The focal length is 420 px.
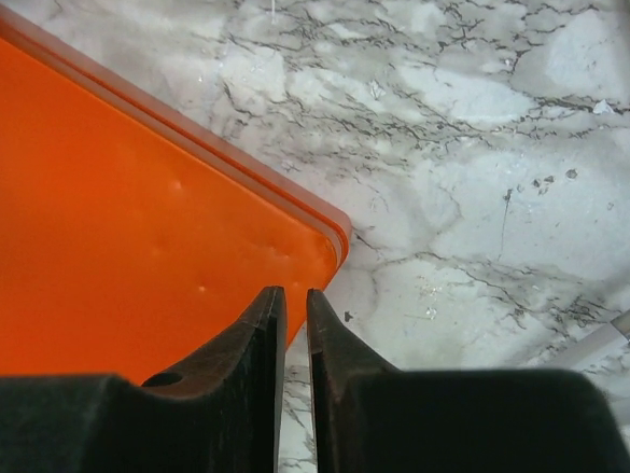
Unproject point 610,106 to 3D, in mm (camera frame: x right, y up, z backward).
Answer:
(160, 71, -230)

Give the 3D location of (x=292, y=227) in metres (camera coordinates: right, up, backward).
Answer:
(-0.010, 0.004, -0.192)

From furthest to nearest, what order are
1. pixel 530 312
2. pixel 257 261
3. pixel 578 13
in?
pixel 530 312 → pixel 578 13 → pixel 257 261

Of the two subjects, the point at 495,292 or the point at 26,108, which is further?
the point at 495,292

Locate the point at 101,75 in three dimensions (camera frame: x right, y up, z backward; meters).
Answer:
(-0.121, 0.091, -0.236)

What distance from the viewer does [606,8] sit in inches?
8.71

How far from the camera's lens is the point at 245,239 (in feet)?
0.648

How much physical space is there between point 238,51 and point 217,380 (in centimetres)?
23.1

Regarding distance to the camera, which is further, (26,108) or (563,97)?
(563,97)

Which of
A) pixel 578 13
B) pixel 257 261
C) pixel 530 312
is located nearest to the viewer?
pixel 257 261

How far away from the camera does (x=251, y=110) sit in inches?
10.24

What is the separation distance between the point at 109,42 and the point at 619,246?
33.3cm

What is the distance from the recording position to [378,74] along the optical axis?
24.5cm

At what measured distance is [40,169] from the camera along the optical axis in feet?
0.688

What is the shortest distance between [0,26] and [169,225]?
5.06 inches

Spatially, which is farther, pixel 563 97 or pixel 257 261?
pixel 563 97

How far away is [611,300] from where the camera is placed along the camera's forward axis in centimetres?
25.0

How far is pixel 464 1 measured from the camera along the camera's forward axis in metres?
0.231

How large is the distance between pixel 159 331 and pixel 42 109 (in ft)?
0.405

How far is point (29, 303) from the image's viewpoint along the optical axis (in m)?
0.230

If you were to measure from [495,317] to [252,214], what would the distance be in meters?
0.169

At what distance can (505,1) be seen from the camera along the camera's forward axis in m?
0.228

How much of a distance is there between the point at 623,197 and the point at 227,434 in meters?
0.261
